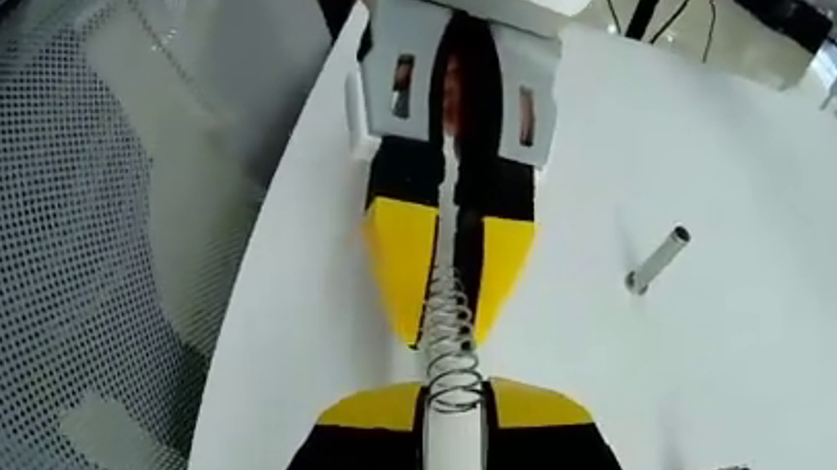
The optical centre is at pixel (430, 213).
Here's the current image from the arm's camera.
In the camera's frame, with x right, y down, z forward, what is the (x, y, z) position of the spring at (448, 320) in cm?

(0.4, 4.0, 13.7)

